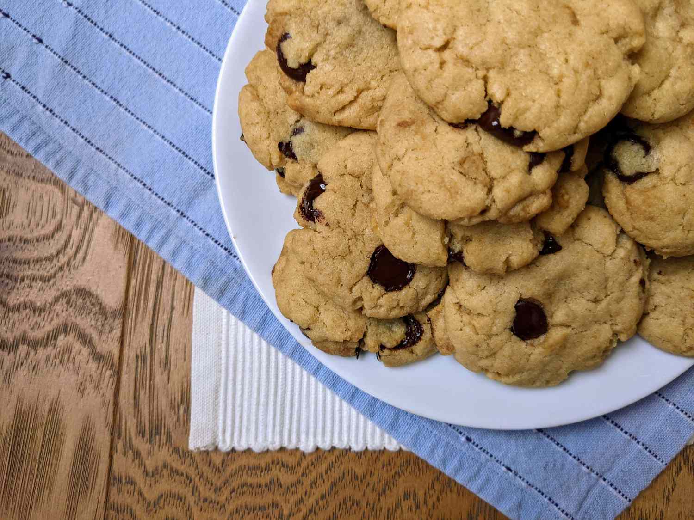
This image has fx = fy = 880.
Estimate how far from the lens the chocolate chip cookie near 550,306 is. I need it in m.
0.317 m
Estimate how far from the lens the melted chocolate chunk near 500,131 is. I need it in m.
0.272 m
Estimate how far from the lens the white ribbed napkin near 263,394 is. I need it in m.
0.379 m
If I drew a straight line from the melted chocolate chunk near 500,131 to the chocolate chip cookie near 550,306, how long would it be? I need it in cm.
7.7 cm
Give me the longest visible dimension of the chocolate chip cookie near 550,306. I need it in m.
0.076 m
